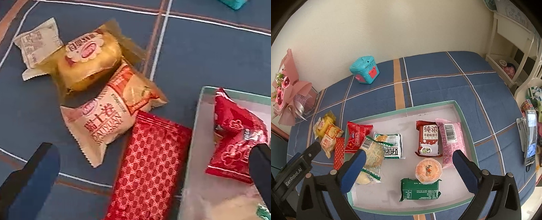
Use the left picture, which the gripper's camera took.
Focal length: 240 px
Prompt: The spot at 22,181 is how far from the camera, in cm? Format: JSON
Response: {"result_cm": 7.9}

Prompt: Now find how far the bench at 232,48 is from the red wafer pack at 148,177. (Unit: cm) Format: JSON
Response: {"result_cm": 18.8}

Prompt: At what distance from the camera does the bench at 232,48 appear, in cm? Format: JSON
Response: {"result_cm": 28.1}

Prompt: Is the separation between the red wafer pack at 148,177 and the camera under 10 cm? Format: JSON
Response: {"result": false}

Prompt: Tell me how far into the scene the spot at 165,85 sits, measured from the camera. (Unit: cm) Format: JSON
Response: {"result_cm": 26.5}

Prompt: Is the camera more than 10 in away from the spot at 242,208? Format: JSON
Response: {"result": false}

